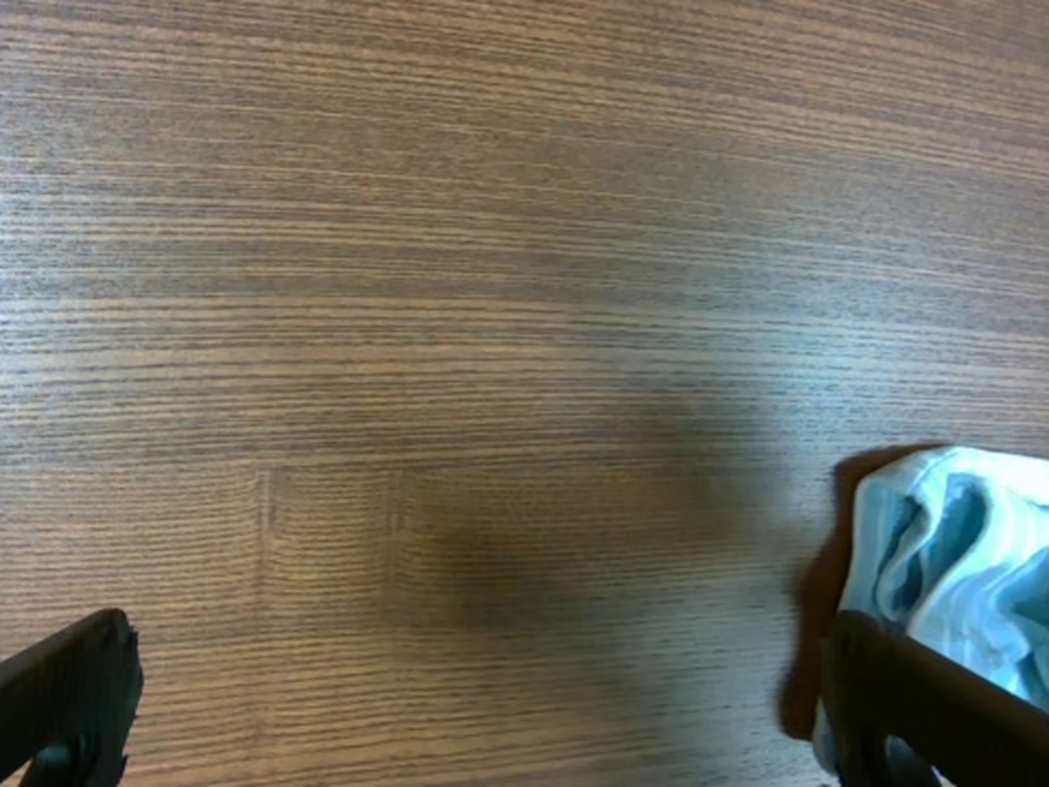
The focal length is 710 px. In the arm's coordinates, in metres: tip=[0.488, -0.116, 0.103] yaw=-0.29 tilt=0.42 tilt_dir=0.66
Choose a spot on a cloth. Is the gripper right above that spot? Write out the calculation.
Cloth: at (1017, 560)
Where the gripper would land: (385, 467)
Error right in the image ~ 0.215 m
Error up in the image ~ -0.038 m
Image right, in the arm's axes = (cos(yaw), sin(yaw)) = (cos(-0.29), sin(-0.29)) = (0.958, -0.286)
Image up, in the arm's axes = (-sin(yaw), cos(yaw)) = (0.286, 0.958)
Move = error right * image right + error up * image up = 0.215 * (0.958, -0.286) + (-0.038) * (0.286, 0.958) = (0.195, -0.098) m
Target = tip + move = (0.488, -0.116) + (0.195, -0.098) = (0.683, -0.214) m
Distance to move = sqrt(0.195**2 + (-0.098)**2) = 0.218 m
Lined up (within 0.02 m)? 0.218 >= 0.02, so no
